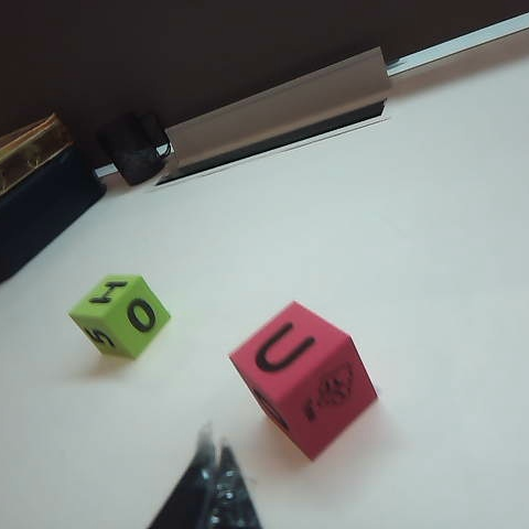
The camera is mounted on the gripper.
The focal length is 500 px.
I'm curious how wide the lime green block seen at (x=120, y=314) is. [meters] 0.067 meters, roughly.
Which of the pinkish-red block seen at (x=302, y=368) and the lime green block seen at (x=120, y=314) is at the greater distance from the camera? The lime green block, I'd say.
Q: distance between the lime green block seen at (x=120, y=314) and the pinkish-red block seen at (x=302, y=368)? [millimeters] Looks like 211 millimeters.
